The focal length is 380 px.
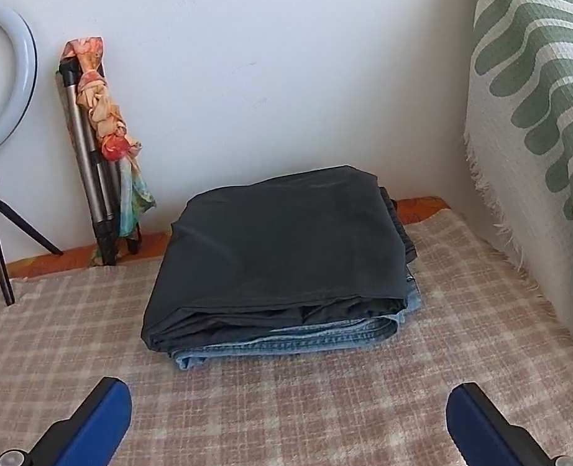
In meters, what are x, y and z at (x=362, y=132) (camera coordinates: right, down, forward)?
(0.112, -0.151, 0.553)

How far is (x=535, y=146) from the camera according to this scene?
0.388m

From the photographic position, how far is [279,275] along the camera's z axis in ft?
1.100

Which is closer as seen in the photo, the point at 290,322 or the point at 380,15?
the point at 290,322

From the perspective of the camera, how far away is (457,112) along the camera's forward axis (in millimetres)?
547

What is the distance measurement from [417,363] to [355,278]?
0.332 feet

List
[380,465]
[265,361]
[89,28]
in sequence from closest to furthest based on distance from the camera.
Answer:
[380,465] → [265,361] → [89,28]

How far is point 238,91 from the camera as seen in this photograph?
505 mm

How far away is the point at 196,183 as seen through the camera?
0.565 metres

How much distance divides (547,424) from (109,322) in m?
0.465

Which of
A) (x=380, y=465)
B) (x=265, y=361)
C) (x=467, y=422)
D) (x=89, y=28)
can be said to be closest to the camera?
(x=467, y=422)

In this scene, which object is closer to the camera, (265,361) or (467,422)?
(467,422)

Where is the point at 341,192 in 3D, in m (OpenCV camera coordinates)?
(0.062, -0.046, 0.426)

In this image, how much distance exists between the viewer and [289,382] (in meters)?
0.315

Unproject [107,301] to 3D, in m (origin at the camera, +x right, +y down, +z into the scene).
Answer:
(-0.226, 0.083, 0.441)

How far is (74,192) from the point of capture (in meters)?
0.539

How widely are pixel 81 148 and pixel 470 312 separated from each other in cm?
50.6

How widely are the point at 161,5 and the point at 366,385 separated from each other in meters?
0.512

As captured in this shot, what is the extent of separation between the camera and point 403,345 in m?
0.338

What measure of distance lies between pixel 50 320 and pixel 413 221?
1.731 feet

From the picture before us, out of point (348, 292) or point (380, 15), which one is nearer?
point (348, 292)

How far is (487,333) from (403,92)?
363 millimetres

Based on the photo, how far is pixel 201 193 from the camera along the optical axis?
1.709ft
